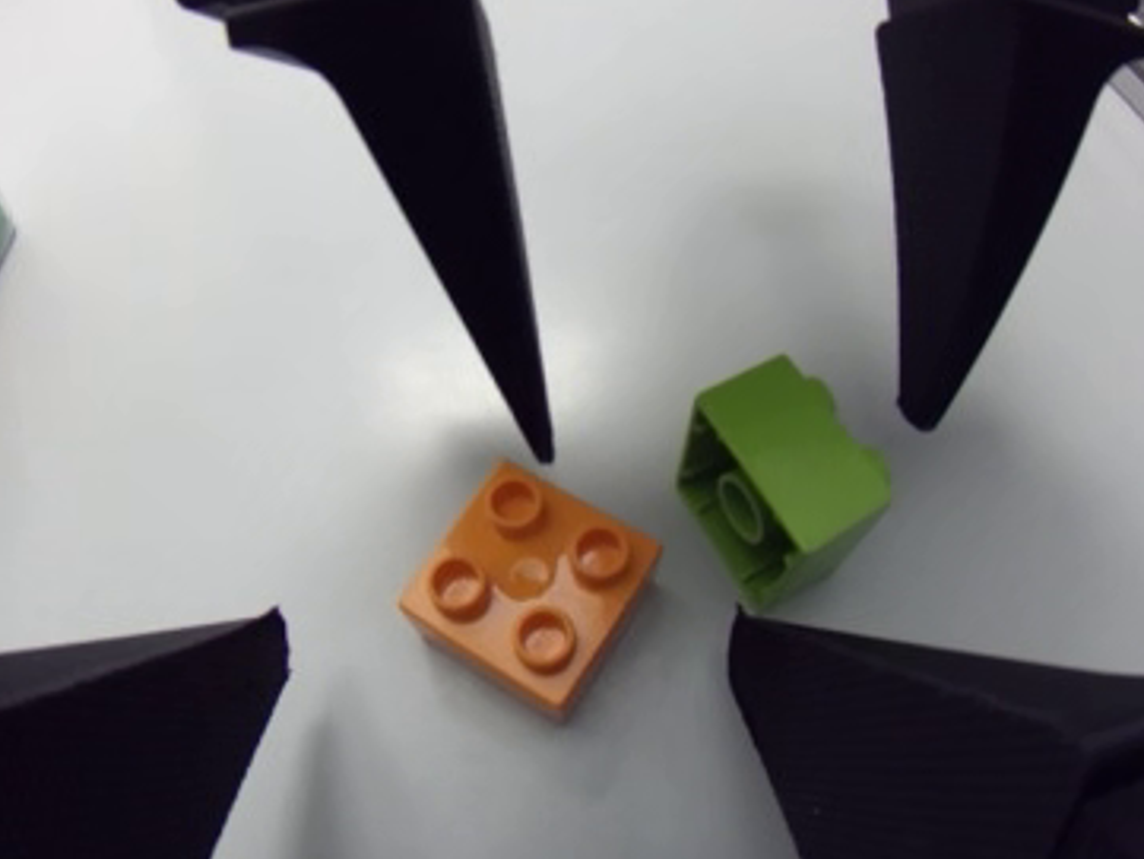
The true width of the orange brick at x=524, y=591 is 3cm.
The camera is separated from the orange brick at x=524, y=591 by 11cm.
